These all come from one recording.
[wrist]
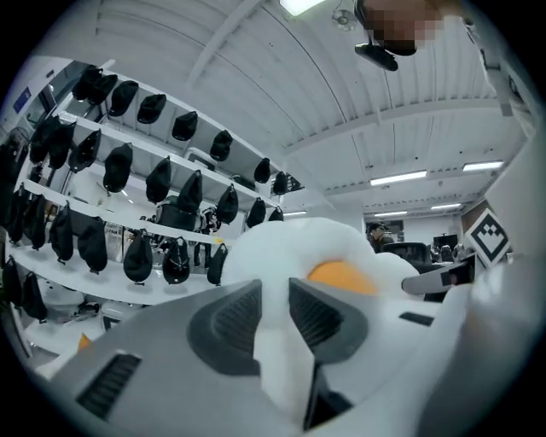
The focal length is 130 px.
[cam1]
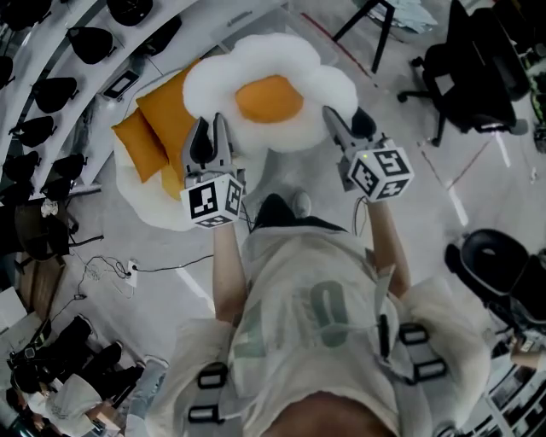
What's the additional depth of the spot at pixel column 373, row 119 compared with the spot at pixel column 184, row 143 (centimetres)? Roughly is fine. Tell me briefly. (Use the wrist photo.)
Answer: 25 centimetres farther.
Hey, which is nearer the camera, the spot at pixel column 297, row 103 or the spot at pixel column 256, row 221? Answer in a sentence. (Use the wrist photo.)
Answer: It's the spot at pixel column 256, row 221.
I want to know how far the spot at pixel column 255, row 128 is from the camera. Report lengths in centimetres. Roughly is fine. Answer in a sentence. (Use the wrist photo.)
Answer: That's 187 centimetres.
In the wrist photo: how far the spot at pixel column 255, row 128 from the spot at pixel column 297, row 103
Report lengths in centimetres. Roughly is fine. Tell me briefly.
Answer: About 78 centimetres apart.
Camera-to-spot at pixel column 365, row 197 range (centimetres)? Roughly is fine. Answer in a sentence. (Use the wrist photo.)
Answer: Its depth is about 376 centimetres.
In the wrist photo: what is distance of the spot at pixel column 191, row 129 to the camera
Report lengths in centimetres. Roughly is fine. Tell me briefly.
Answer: Depth: 64 centimetres.
